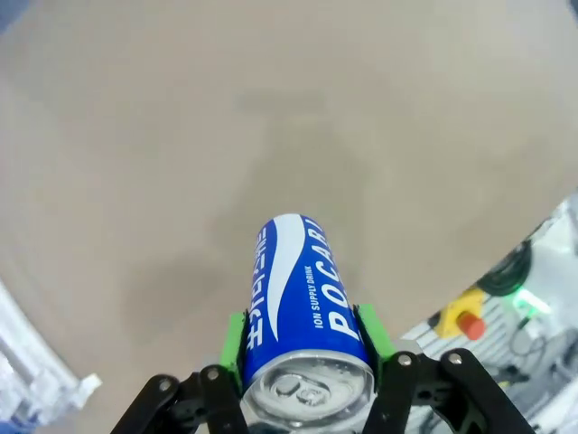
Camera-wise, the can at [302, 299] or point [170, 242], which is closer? the can at [302, 299]
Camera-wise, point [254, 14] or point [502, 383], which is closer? point [254, 14]
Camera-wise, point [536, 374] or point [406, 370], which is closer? point [406, 370]
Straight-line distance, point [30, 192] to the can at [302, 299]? approximately 0.336 metres
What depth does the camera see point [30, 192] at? approximately 0.274 metres
